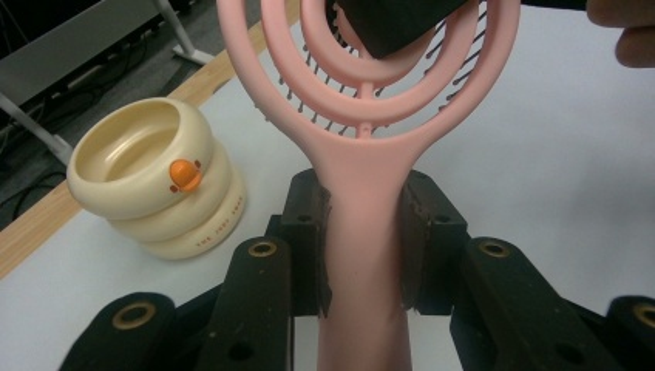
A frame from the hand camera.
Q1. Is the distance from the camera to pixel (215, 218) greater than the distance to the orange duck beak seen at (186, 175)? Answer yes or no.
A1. yes

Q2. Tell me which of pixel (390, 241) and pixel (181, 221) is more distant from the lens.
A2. pixel (181, 221)

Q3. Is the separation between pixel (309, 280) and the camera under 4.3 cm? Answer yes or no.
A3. no

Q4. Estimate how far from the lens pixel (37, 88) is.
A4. 132.8 cm

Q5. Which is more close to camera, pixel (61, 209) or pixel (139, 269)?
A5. pixel (139, 269)

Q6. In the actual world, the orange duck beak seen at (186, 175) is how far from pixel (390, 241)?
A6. 17.0 cm

